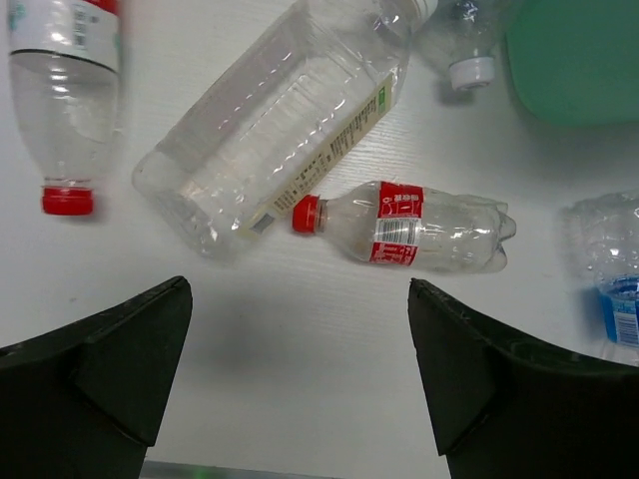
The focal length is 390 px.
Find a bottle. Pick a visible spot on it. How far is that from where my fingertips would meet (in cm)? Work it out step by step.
Where the fingertips would meet: pixel (297, 287), depth ≈ 14.9 cm
Bottle: pixel (384, 224), depth ≈ 27.6 cm
Forward = object depth − fingertip depth = 27.6 − 14.9 = 12.7 cm
Right of the fingertips ≈ 5.7 cm
Down from the fingertips ≈ -3.0 cm
Distance = √(forward² + right² + down²) = √(12.7² + 5.7² + (-3.0)²) = 14.2 cm
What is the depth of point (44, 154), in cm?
26.1
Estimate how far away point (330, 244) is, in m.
0.326
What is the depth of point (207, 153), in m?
0.306
